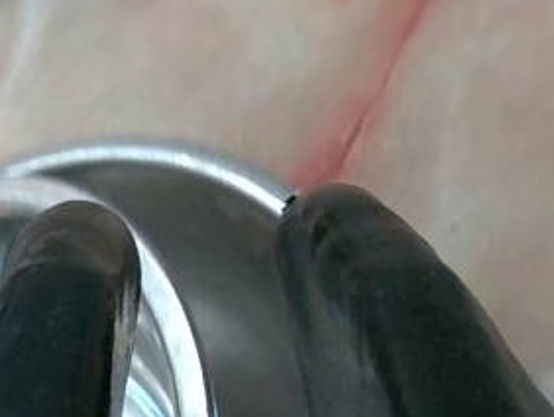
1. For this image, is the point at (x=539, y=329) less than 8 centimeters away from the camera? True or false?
False
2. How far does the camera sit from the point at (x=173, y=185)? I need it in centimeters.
16.4 centimeters
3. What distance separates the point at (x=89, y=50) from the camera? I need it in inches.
10.3 inches
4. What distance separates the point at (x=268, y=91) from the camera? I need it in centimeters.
21.5 centimeters
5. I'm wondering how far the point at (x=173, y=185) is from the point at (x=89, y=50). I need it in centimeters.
11.6 centimeters
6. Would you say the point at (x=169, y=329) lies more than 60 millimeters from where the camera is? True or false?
True
